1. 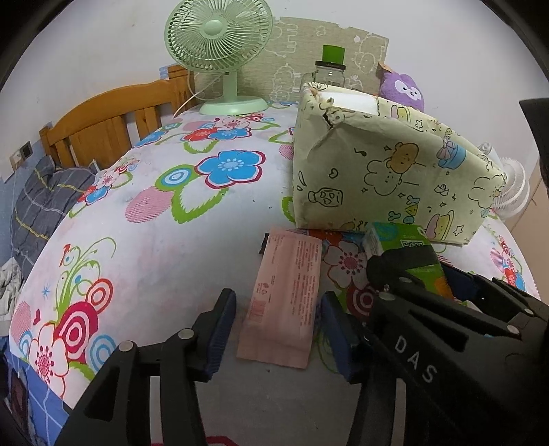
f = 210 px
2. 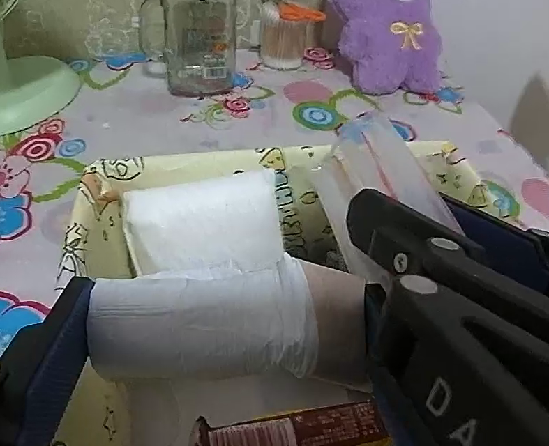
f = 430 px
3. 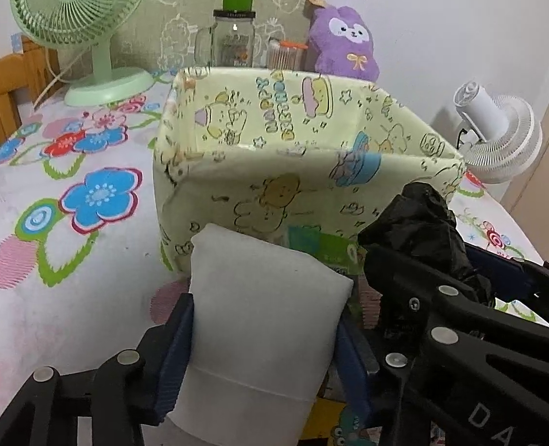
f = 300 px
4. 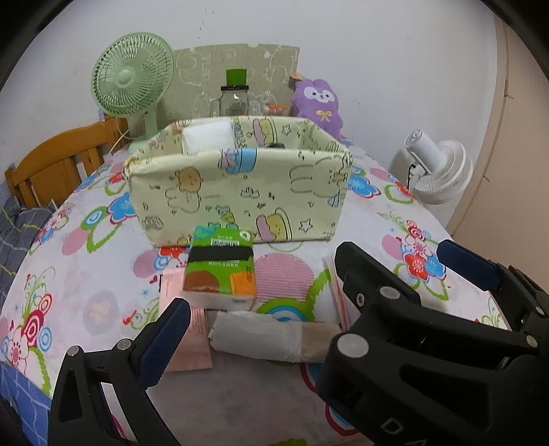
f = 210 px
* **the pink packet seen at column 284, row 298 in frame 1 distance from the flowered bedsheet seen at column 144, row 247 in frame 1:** 11.9 cm
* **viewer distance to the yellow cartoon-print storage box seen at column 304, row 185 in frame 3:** 15.0 cm
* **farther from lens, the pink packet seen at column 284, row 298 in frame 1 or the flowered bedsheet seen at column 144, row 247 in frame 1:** the flowered bedsheet
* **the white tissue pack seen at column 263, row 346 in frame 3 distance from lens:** 9.8 cm
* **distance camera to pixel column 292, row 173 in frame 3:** 14.0 cm
